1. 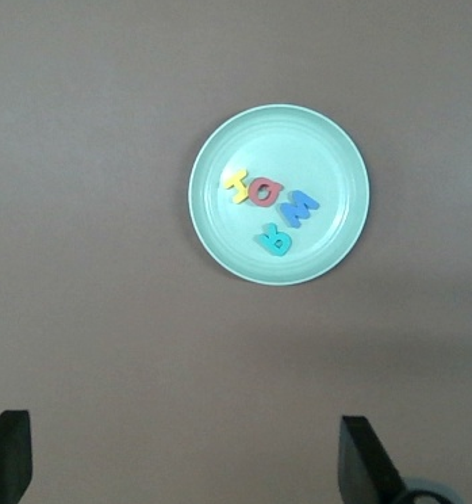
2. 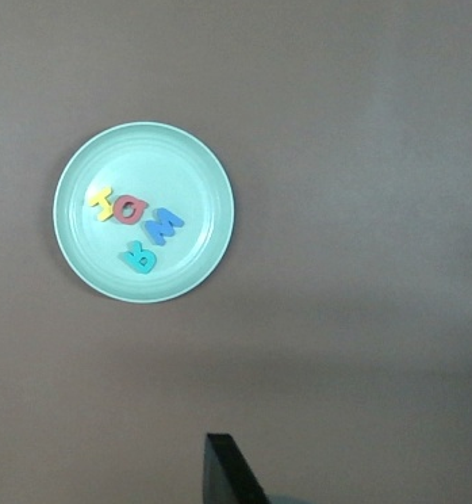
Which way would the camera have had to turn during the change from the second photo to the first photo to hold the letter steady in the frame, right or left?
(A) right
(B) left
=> A
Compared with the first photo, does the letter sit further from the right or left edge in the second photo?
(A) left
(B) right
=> B
